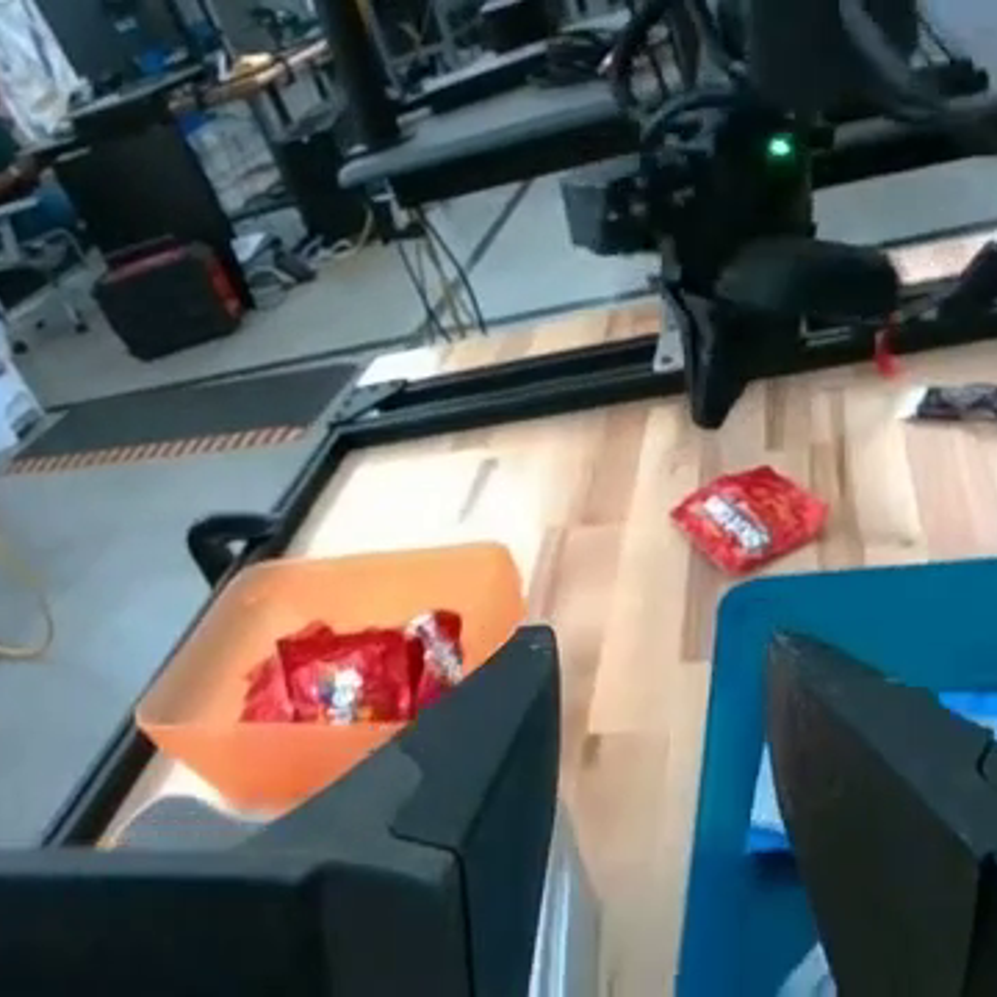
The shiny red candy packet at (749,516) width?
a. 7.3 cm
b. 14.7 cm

a

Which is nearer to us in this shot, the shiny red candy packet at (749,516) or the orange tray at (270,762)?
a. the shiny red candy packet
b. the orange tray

b

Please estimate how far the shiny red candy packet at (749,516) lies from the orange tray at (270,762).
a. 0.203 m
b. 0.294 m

b

